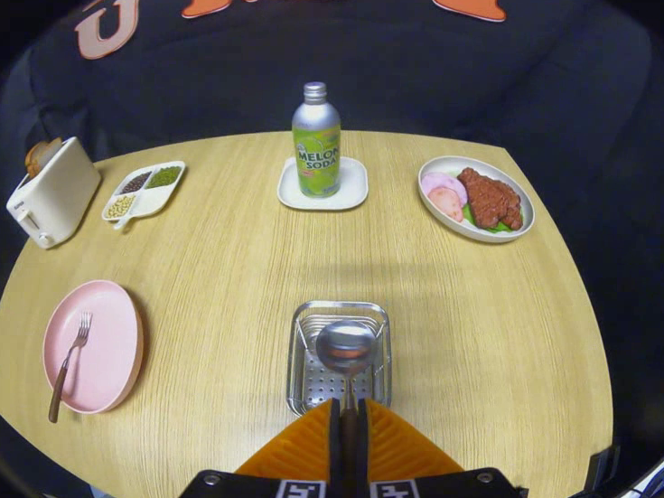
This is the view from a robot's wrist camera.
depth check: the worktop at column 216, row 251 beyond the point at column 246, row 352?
yes
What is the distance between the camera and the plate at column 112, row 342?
28.6 centimeters
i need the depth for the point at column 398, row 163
50.7 centimeters
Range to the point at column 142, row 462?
19.3 centimeters
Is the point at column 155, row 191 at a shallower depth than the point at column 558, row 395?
no
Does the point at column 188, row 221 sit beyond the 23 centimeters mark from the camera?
yes
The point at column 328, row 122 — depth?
32.6 centimeters
